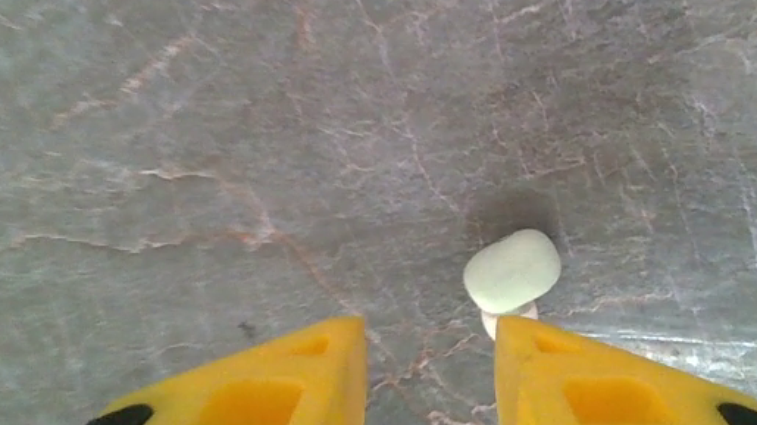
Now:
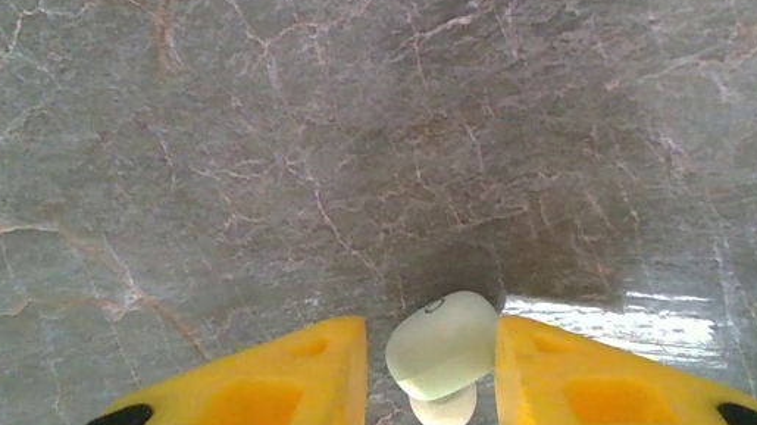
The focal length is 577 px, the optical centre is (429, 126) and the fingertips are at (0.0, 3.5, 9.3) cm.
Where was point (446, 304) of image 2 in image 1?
[515, 239]
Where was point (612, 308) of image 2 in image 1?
[654, 249]
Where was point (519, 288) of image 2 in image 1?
[576, 230]
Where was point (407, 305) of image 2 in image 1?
[484, 242]
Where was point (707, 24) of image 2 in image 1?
[732, 9]
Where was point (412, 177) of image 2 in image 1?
[490, 135]
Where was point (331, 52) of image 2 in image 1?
[429, 35]
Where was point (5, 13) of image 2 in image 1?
[188, 9]
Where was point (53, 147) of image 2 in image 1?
[215, 111]
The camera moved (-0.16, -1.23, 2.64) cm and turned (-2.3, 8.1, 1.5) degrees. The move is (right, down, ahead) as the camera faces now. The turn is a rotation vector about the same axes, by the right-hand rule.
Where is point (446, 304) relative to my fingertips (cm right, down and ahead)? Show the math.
Match in image 1: (515, 239)
Lens distortion: small
Without the rotation = (515, 239) rotated by (2.3, -8.1, -1.5) degrees = (435, 213)
Disparity in y = 213 - 304 = -91 px
Pixels from centre = 213 - 126 = 87 px
Depth = (focal length · move down - pixels from centre · move ahead) / disparity = (577 · (-1.23) - 87 · 2.64) / (-91) = (-709.71 - 229.68) / (-91) = -939.39 / (-91) = 10.3 cm
Right of the camera = (x - centre x) · depth / focal length = (446 - 429) · 10.3 / 577 = 0.3 cm
Down from the camera = (y - centre y) · depth / focal length = (304 - 126) · 10.3 / 577 = 3.2 cm
Offset = (right, down, depth) - fingertips = (0.3, 3.2, 10.3) - (0.0, 3.5, 9.3) = (0.3, -0.3, 1.0) cm
Between the fingers? maybe
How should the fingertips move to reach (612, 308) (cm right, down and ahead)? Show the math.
Match in image 1: (654, 249)
Lens distortion: small
Without the rotation = (654, 249) rotated by (2.3, -8.1, -1.5) degrees = (566, 216)
Disparity in y = 216 - 308 = -92 px
Pixels from centre = 216 - 126 = 90 px
Depth = (focal length · move down - pixels from centre · move ahead) / disparity = (577 · (-1.23) - 90 · 2.64) / (-92) = (-709.71 - 237.6) / (-92) = -947.31 / (-92) = 10.3 cm
Right of the camera = (x - centre x) · depth / focal length = (612 - 429) · 10.3 / 577 = 3.3 cm
Down from the camera = (y - centre y) · depth / focal length = (308 - 126) · 10.3 / 577 = 3.2 cm
Offset = (right, down, depth) - fingertips = (3.3, 3.2, 10.3) - (0.0, 3.5, 9.3) = (3.3, -0.3, 1.0) cm
Between the fingers? maybe
